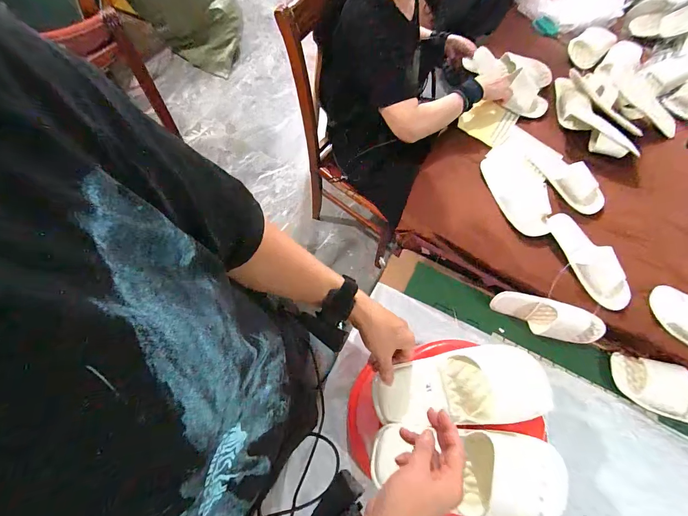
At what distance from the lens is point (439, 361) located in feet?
1.61

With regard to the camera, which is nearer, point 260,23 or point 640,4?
point 640,4

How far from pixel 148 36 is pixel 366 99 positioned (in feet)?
5.31

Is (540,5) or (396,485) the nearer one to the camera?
(396,485)

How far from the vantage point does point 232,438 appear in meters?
0.26

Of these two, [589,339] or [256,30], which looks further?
[256,30]

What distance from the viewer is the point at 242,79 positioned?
6.478ft

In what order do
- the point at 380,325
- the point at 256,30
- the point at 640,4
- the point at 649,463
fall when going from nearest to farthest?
the point at 380,325 < the point at 649,463 < the point at 640,4 < the point at 256,30

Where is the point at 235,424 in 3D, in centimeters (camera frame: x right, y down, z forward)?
(-8.6, 13.2, 25.6)

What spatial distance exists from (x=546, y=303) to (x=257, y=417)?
2.308ft

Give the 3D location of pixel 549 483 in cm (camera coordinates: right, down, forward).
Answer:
(27.7, 30.5, 43.4)

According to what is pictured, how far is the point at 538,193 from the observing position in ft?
2.70

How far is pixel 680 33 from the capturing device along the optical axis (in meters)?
1.06

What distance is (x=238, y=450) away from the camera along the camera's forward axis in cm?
27.7

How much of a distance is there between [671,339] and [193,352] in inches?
38.12

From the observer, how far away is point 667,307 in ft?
2.37

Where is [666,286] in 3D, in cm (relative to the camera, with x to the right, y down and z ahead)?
(75.4, 6.6, 75.3)

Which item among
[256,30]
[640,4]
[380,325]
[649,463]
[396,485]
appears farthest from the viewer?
[256,30]

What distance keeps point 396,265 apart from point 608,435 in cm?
59.2

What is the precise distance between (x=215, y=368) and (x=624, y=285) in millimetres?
877

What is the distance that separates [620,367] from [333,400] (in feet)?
2.23

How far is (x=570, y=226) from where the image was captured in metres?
0.78

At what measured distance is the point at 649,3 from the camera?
109.7 centimetres
